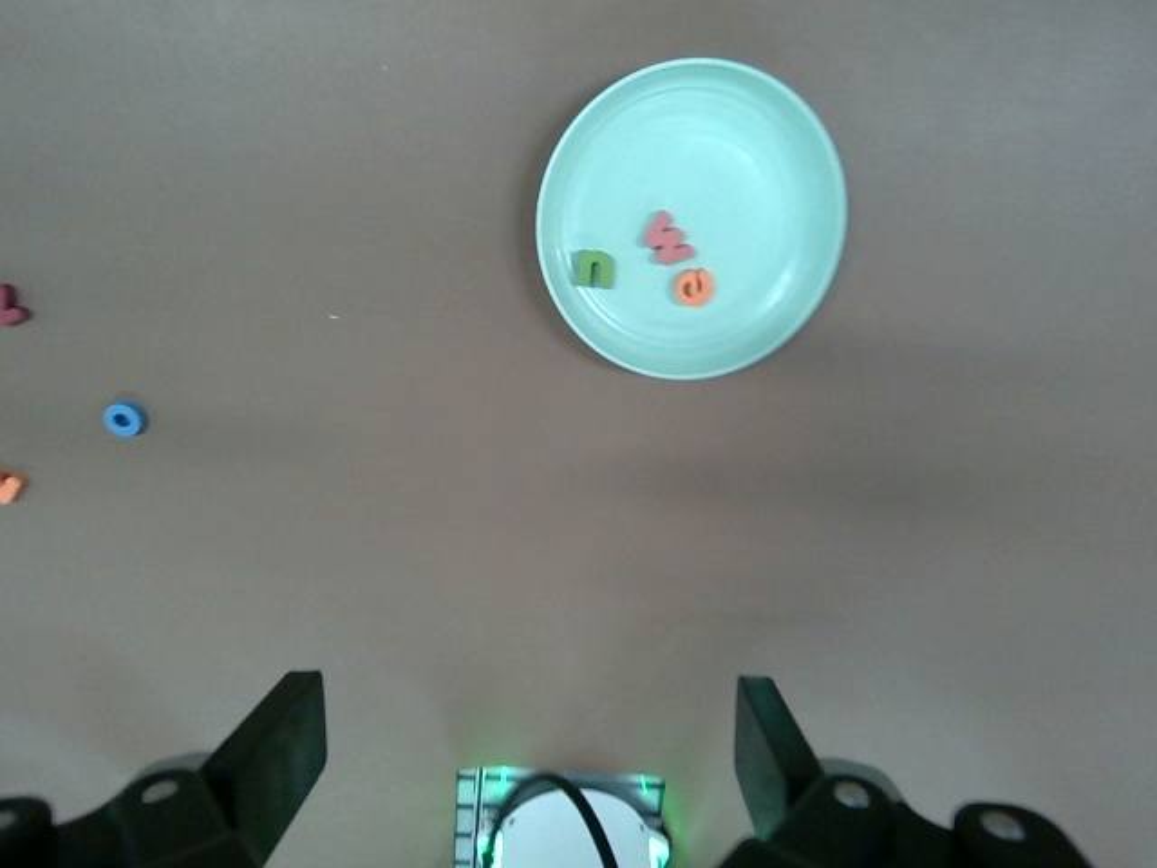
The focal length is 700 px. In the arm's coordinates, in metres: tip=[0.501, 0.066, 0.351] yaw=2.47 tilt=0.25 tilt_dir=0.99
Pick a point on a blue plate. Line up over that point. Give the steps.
Blue plate: pixel (709, 143)
Spot straight below the gripper: (550, 342)
Error right in the picture ≈ 0.106 m
Error up in the picture ≈ 0.130 m
Picture right, in the arm's axes = (cos(yaw), sin(yaw)) = (cos(2.47), sin(2.47)) = (-0.783, 0.622)
Picture up, in the arm's axes = (-sin(yaw), cos(yaw)) = (-0.622, -0.783)
Move = error right × picture right + error up × picture up = 0.106 × (-0.783, 0.622) + 0.130 × (-0.622, -0.783) = (-0.164, -0.036) m
New position = tip + move = (0.501, 0.066) + (-0.164, -0.036) = (0.337, 0.030) m
Length of the move = √((-0.164)² + (-0.036)²) = 0.168 m
Lined up before moving (within 0.02 m)? 0.168 ≥ 0.02, so no
